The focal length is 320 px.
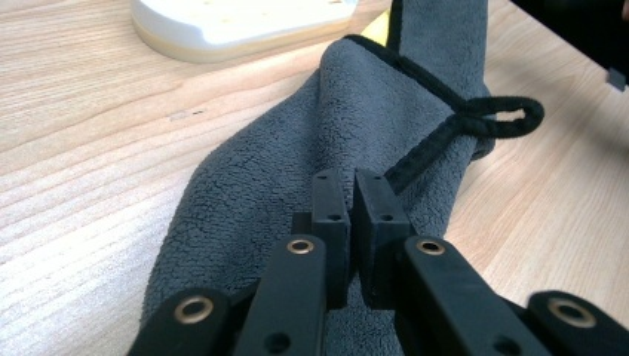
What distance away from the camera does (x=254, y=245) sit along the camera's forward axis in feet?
0.357

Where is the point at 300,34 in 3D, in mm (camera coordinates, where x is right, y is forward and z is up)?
(-10, 221, 99)

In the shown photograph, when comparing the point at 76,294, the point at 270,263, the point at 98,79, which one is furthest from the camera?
the point at 98,79

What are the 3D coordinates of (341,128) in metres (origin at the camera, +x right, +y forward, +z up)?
(0.012, 0.143, 0.022)

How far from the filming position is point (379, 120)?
0.524 ft

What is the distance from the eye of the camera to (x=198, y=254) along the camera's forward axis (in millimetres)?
98

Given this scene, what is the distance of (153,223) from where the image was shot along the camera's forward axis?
0.129 metres

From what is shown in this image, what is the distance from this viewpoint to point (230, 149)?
13.1cm

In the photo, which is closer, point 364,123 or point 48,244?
point 48,244

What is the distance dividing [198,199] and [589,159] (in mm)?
307

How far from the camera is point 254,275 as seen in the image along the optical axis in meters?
0.102

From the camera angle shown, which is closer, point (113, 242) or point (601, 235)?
point (113, 242)

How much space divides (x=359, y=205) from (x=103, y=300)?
0.309 ft

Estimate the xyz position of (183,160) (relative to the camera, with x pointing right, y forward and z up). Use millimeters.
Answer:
(-61, 149, 8)

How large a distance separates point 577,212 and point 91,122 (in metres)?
0.294

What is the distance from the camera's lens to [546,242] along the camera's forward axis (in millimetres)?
192

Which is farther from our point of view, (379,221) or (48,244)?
(48,244)

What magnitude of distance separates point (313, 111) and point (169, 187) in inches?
3.06

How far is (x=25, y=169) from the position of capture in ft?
0.411

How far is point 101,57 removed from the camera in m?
0.167

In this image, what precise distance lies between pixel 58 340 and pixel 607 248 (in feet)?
0.949

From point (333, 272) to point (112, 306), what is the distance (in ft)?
0.273

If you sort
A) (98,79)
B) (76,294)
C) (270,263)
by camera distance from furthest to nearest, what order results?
(98,79) > (76,294) > (270,263)
